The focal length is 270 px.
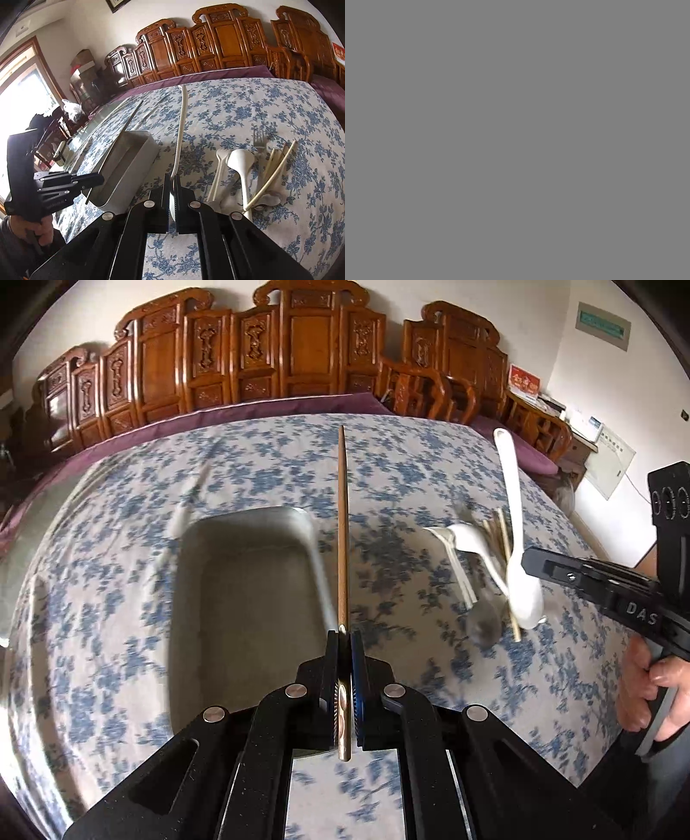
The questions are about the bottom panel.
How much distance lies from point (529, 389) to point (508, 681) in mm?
1867

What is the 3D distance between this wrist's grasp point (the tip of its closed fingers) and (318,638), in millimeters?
98

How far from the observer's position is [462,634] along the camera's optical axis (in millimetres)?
239

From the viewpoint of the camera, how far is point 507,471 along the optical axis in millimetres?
154

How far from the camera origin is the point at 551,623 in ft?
0.829

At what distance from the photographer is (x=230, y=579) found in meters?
0.249

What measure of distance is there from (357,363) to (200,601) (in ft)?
4.089

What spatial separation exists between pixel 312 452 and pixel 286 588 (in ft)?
0.929

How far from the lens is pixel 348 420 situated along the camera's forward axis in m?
0.538

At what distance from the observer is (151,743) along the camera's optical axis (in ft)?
0.466

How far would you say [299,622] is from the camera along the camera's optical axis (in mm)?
231

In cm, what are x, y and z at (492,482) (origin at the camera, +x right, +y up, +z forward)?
(28.8, 17.8, 44.0)

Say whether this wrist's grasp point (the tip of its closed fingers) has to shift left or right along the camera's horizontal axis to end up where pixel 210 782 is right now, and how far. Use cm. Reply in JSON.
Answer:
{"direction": "left", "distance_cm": 3.2}

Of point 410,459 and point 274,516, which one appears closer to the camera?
point 274,516

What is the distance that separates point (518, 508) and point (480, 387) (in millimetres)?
1523

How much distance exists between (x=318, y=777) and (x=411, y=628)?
15.5cm

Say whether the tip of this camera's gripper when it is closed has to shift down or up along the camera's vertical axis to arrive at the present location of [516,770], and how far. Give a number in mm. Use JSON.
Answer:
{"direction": "down", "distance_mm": 17}

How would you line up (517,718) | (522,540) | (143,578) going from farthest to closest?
(143,578)
(517,718)
(522,540)

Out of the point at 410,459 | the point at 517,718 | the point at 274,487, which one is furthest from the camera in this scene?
the point at 410,459

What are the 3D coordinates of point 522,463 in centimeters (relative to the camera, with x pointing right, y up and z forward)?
(72.4, 44.7, 83.2)

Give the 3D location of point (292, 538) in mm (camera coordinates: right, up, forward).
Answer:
(-54, 36, 268)

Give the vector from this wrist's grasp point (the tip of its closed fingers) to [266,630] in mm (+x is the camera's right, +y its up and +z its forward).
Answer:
(-68, -15, 93)

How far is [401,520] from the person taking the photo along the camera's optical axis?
0.330 meters

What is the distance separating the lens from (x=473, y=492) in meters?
0.400

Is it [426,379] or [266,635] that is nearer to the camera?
[266,635]

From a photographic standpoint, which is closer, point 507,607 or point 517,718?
point 517,718

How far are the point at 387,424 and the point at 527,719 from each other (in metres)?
0.621
